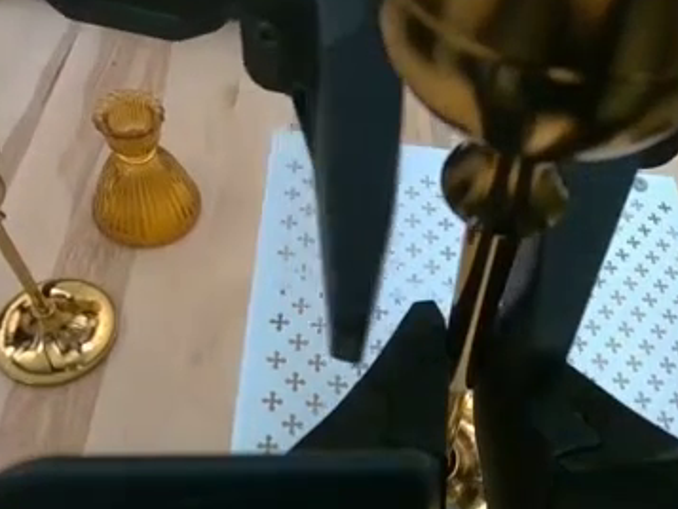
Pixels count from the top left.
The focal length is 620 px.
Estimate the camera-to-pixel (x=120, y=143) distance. 35.8 cm
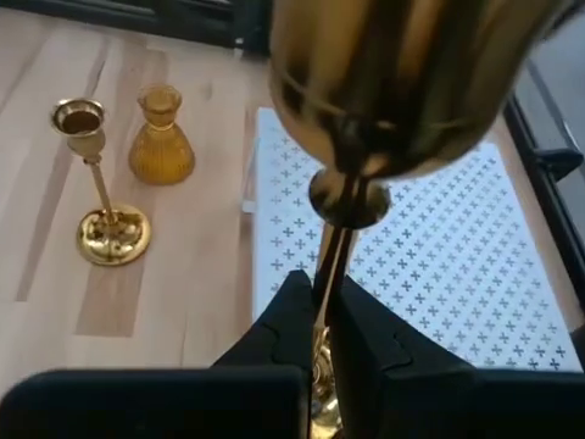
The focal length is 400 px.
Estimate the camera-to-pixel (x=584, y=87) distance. 255.7 cm
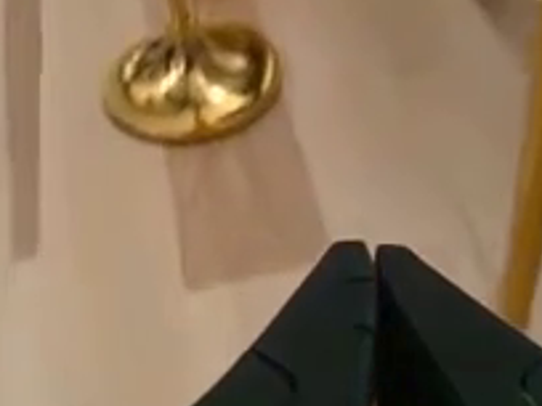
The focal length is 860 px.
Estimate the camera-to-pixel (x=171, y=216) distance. 28.0 cm
